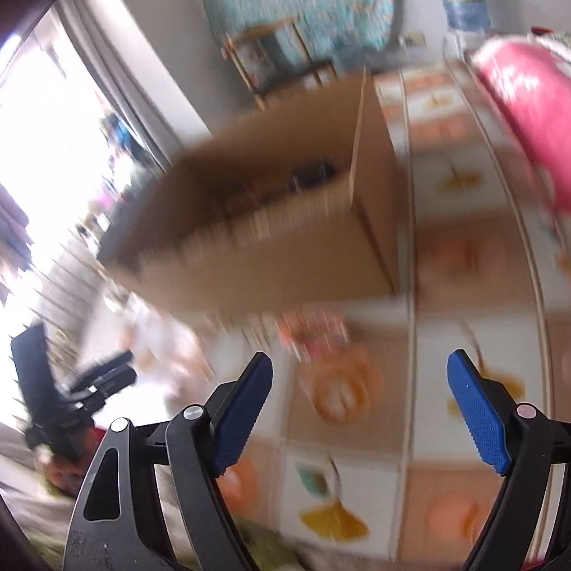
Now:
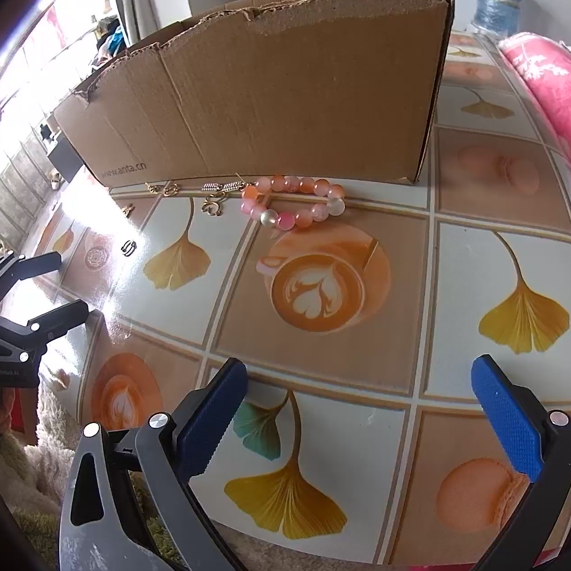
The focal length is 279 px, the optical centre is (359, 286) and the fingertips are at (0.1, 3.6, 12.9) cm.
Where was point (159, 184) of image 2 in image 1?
[213, 314]
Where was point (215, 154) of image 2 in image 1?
[249, 301]
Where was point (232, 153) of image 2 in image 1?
[261, 301]
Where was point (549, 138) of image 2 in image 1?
[522, 191]
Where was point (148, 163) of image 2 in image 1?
[199, 305]
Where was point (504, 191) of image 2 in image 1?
[471, 282]
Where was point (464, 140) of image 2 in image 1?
[438, 231]
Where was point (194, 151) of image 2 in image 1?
[233, 299]
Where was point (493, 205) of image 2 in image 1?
[461, 299]
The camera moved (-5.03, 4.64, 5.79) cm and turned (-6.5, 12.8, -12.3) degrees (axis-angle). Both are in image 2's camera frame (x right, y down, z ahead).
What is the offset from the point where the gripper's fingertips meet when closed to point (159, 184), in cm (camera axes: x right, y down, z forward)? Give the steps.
Match in image 1: (213, 314)
Lens distortion: too large to triangulate
Estimated depth ≈ 16.4 cm
Right of the camera ≈ -15.5 cm
Down from the camera ≈ -7.9 cm
From the fingertips = (right, down, depth) − fingertips = (-15.5, -7.9, 16.4) − (0.1, 3.6, 12.9) = (-15.6, -11.5, 3.5) cm
Is that point where the fingertips would close? no
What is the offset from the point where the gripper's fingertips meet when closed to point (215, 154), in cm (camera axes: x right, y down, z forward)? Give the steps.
Match in image 1: (249, 301)
Lens distortion: too large to triangulate
Estimated depth ≈ 14.8 cm
Right of the camera ≈ -9.3 cm
Down from the camera ≈ -8.5 cm
From the fingertips = (right, down, depth) − fingertips = (-9.3, -8.5, 14.8) − (0.1, 3.6, 12.9) = (-9.4, -12.1, 1.9) cm
Is that point where the fingertips would close? no
